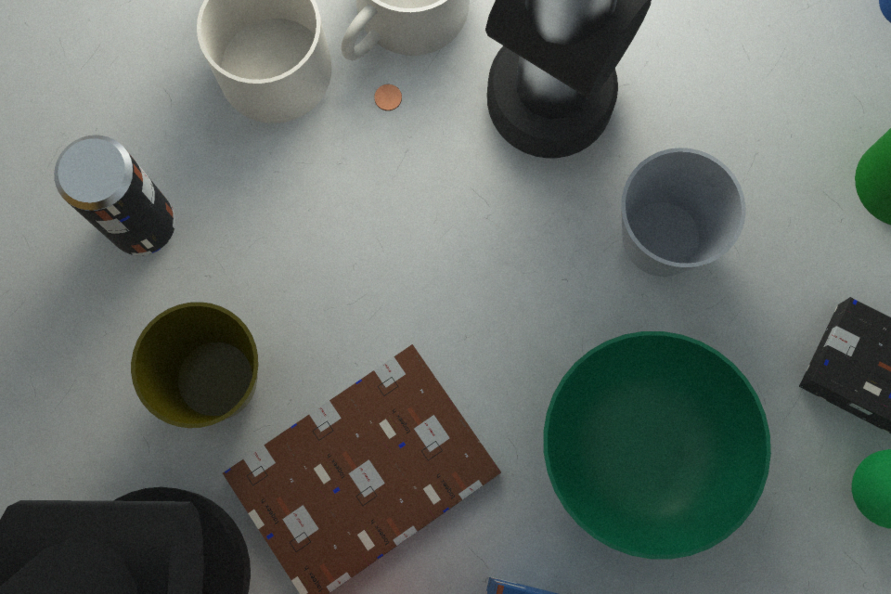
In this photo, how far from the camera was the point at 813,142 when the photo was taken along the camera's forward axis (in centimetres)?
92.4

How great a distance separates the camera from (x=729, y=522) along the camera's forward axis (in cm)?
81.2

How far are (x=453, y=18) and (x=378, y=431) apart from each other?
0.324 metres

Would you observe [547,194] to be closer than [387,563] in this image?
No

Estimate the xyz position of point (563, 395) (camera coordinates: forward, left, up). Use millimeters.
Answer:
(840, -85, -71)

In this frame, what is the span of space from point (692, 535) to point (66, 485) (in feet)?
1.514

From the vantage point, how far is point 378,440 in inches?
34.09

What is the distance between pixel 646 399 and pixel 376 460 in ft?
0.681

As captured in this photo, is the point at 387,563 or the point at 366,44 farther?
the point at 366,44

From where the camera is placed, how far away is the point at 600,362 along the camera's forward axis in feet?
2.787

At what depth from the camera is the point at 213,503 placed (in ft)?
2.791

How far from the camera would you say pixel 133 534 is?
66.3 centimetres

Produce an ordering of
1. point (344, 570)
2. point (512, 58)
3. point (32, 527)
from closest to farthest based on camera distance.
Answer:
point (32, 527), point (344, 570), point (512, 58)

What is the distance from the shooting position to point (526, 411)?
0.881 meters

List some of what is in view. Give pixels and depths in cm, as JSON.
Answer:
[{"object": "coin", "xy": [388, 97], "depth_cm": 93.1}, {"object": "mug", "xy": [405, 26], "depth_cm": 88.9}]

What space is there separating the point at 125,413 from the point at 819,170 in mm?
570

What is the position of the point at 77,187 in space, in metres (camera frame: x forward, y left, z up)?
(0.779, 0.246, 0.074)

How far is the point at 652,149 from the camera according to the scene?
92.4cm
